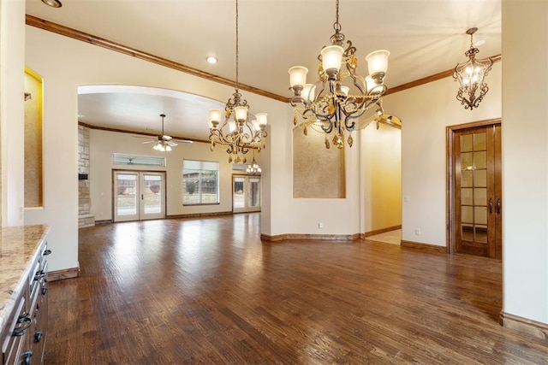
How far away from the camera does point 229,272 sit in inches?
153

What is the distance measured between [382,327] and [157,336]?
2.07m

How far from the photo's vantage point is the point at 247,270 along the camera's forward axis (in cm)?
397

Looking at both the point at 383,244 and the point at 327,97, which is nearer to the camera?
the point at 327,97

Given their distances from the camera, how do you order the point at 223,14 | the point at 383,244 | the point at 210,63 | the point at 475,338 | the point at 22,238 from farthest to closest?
the point at 383,244 > the point at 210,63 > the point at 223,14 > the point at 475,338 > the point at 22,238

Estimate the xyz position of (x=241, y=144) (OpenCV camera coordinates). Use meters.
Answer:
(-0.63, -0.72, 4.76)

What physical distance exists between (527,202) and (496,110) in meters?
3.06

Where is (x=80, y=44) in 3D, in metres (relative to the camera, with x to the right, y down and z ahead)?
(-2.84, -2.03, 3.65)

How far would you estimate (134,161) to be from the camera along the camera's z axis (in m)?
9.98

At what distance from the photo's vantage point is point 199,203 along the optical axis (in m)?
11.5

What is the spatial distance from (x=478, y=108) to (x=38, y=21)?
703cm

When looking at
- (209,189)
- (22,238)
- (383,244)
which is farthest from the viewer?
(209,189)

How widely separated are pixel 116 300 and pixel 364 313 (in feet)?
9.29

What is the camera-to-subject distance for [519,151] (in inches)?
90.0

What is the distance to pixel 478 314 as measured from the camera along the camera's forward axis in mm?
2568

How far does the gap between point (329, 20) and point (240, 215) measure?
9340 mm

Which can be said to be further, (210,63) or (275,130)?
(275,130)

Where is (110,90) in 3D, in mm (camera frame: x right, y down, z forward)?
(-2699, -1530, 4109)

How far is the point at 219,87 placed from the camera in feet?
16.7

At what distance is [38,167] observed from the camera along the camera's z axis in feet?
11.3

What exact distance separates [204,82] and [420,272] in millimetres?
5069

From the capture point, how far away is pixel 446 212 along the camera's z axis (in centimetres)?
495

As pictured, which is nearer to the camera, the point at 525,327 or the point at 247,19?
the point at 525,327
